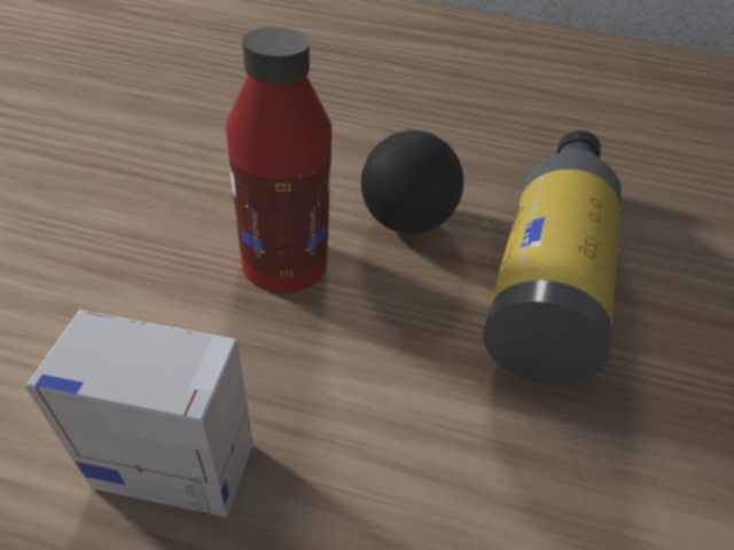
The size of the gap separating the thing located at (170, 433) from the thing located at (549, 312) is 12.5 cm.
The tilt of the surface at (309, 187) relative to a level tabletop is 90 deg.
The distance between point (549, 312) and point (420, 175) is 11.5 cm.
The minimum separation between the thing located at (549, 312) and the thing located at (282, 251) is 10.0 cm.
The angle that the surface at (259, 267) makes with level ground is 89 deg.
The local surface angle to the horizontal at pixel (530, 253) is 39 deg.
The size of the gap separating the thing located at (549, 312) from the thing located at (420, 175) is 3.6 cm.
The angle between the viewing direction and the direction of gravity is 44 deg.
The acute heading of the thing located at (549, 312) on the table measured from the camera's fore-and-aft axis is 16 deg.
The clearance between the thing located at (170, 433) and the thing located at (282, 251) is 9.6 cm.
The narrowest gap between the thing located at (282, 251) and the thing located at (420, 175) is 3.1 cm.
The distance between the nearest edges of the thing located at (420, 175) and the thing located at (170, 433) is 15.4 cm.
